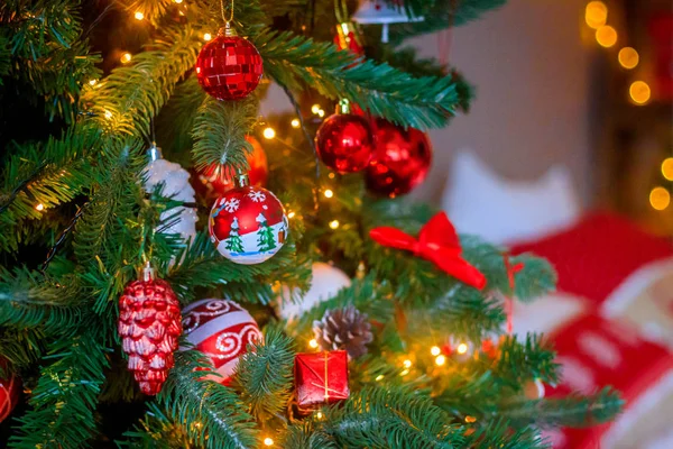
Seen from the camera, the white pillow lies at a depth of 2.42 m.
The depth of the red and white swirl ball ornament seen at [220, 333] is 0.91 m.
The estimated depth of the spot at [655, 298] from the camera is 1.90 m.
distance from the spot at [360, 373] to the white pillow seen at [507, 202] is roughly 1.51 m
From the camera's viewpoint, the closer of the spot at [653, 296] and the spot at [491, 55] is the spot at [653, 296].
From where the picture was taken, the spot at [360, 373] is about 0.97 m away.
From the spot at [653, 296] to the red and white swirl ball ornament seen at [220, 333] it is 1.20 m.
Between the spot at [655, 298] and the spot at [491, 55], the distance is 1.06 m.
